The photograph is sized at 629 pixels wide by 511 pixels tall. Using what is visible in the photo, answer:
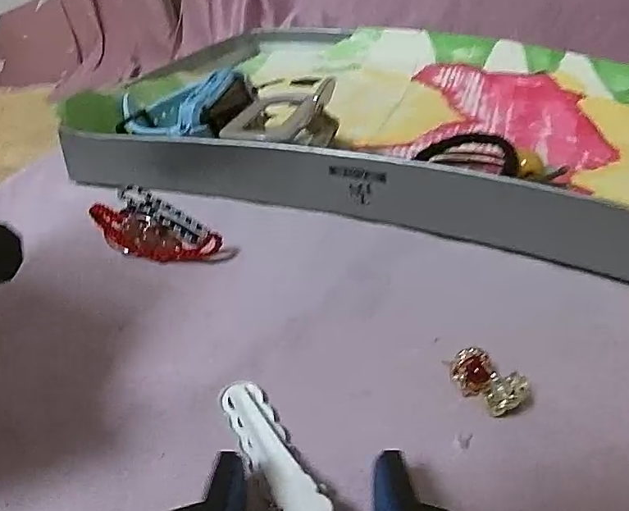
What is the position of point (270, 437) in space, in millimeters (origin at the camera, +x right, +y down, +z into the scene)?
(-12, 49, 130)

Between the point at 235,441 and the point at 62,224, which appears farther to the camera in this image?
the point at 62,224

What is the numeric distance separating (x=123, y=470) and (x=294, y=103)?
195 millimetres

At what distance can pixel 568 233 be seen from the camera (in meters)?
0.178

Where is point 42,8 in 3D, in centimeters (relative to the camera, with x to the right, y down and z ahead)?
(-102.9, -100.9, 158.9)

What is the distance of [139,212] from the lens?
0.222 m

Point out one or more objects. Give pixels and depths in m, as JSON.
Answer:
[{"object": "white hair clip", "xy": [280, 463], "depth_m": 0.122}]

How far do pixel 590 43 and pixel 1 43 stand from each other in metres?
2.229

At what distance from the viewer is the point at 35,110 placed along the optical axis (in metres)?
1.536

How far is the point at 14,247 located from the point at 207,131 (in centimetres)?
12.7

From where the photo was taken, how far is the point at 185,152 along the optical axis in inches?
8.86

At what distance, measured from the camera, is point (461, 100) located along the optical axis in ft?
1.128

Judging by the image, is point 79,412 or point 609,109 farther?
point 609,109

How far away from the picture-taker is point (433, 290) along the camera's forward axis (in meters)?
0.182

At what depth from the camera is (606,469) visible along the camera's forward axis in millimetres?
118

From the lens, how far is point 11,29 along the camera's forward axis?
1733 millimetres

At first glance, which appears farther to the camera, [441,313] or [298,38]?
[298,38]

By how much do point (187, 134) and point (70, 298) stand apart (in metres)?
0.098
